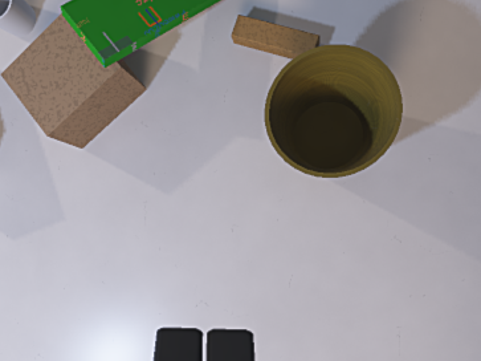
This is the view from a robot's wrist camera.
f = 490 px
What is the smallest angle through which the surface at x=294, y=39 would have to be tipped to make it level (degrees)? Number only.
0
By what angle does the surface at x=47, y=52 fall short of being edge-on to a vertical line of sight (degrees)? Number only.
90
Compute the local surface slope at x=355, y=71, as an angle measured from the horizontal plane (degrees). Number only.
81
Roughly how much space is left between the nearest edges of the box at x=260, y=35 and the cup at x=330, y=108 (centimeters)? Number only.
2.7
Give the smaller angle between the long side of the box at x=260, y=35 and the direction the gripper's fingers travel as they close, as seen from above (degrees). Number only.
18
